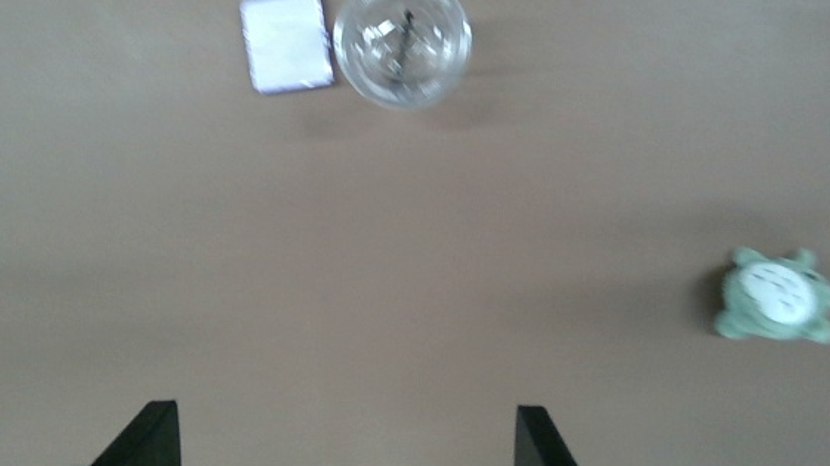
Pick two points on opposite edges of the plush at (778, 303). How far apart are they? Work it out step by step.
Physical span ≈ 8.2 cm
Endpoints: (777, 338), (781, 257)
Span in the image = √((781 - 777)² + (338 - 257)²) = 81 px
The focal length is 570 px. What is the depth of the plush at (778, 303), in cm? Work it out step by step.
Depth = focal length · physical span / span in the image = 570 · 8.2 / 81 = 57.7 cm
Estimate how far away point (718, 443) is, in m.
0.631
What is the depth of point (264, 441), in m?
0.646
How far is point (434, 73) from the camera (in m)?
0.432
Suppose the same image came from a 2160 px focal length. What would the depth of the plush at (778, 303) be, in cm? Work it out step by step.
Depth = focal length · physical span / span in the image = 2160 · 8.2 / 81 = 218.7 cm
